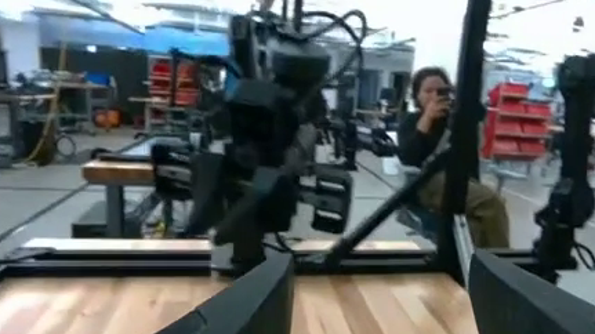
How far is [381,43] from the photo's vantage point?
5.23 meters

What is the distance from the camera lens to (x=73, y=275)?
29.17 inches

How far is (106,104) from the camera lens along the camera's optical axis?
561.3 centimetres

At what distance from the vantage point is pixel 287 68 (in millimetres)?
421

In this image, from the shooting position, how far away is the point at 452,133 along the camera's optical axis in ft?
2.56

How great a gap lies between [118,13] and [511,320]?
6.06 metres

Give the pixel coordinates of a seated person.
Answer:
(434, 119)

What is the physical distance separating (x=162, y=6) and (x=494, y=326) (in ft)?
19.43

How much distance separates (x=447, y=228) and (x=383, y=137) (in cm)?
109.0

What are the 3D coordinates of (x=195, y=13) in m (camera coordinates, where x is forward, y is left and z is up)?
(5.488, 1.167, 1.782)

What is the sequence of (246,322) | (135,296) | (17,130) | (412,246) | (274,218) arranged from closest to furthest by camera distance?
(246,322), (274,218), (135,296), (412,246), (17,130)

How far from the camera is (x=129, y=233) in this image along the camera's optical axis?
195.6cm

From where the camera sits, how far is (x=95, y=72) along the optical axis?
5565mm

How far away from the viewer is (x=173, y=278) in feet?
2.46

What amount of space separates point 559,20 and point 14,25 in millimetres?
6163

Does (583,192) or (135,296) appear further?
(583,192)

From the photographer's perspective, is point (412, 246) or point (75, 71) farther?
point (75, 71)

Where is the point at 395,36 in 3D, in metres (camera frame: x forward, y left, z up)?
(5.202, -1.148, 1.509)
